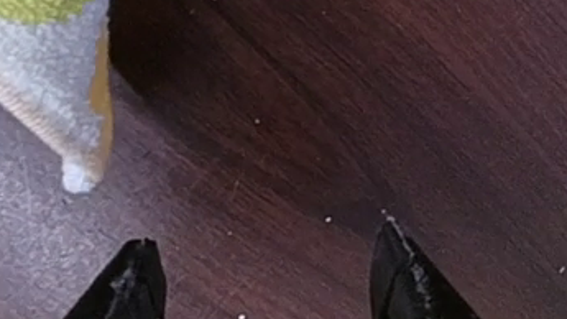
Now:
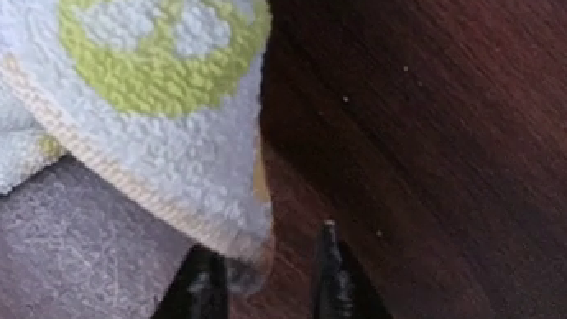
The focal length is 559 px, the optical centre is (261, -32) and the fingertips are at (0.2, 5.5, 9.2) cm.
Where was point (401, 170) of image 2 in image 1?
[271, 60]
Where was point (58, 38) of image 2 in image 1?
out of view
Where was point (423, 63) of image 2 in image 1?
out of view
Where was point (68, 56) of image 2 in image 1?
out of view
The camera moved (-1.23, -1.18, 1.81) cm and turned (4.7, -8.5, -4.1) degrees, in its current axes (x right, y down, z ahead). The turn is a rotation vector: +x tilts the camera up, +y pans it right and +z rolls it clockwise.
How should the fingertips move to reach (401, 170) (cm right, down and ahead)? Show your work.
Match in image 1: (271, 60)
Lens distortion: too large to triangulate
Depth: about 13.1 cm
Right of the camera: about 3.5 cm
Down from the camera: about 5.0 cm
Offset = (right, down, depth) - fingertips = (3.5, 5.0, 13.1) - (0.2, 5.5, 9.2) = (3.3, -0.5, 3.9) cm
Is that point where the fingertips would close? no
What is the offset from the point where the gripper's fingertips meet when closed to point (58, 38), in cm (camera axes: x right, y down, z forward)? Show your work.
Match in image 1: out of view, so can't triangulate
Depth: about 7.8 cm
Right of the camera: about -3.0 cm
Down from the camera: about 1.0 cm
Offset = (right, down, depth) - fingertips = (-3.0, 1.0, 7.8) - (0.2, 5.5, 9.2) = (-3.2, -4.5, -1.4) cm
Is that point where the fingertips would close? no
